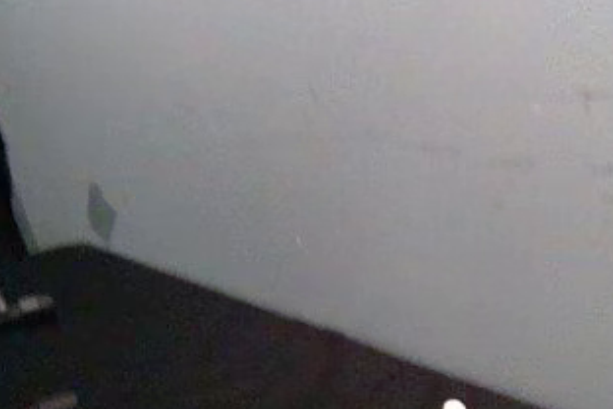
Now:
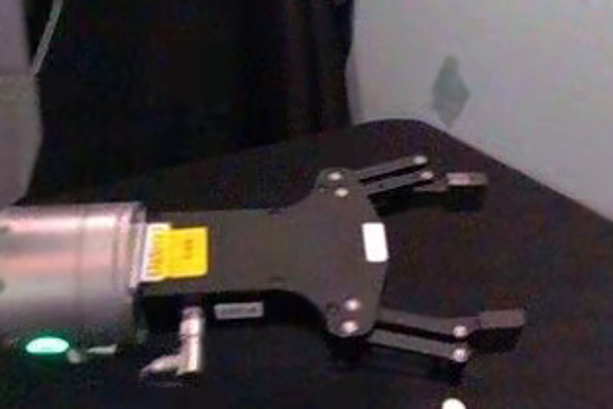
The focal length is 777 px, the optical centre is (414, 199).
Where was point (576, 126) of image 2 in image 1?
[200, 228]
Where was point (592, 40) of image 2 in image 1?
[192, 157]
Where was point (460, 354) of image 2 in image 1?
out of view
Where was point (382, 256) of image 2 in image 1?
out of view
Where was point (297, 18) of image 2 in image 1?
out of view
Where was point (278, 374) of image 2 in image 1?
out of view
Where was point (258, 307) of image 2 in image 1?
out of view
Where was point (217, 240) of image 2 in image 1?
out of view
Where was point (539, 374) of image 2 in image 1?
out of view
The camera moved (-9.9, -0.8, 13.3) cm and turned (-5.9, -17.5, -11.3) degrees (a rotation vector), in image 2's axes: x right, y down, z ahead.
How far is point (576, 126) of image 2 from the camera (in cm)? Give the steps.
In image 1: (200, 228)
Lens distortion: small
Without the rotation = (200, 228) rotated by (5.9, 17.5, 11.3) degrees = (447, 130)
Shift in x = 447 − 576 = -129 px
Pixels from centre = 447 − 414 = 33 px
Depth = (focal length × move right − pixels from centre × move ahead) ÷ shift = (777 × (-9.9) − 33 × 13.3) ÷ (-129) = (-7692.3 − 438.9) ÷ (-129) = -8131.2 ÷ (-129) = 63.0 cm
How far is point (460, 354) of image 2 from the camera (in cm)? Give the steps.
In image 1: out of view, so can't triangulate
Estimated depth ≈ 28.5 cm
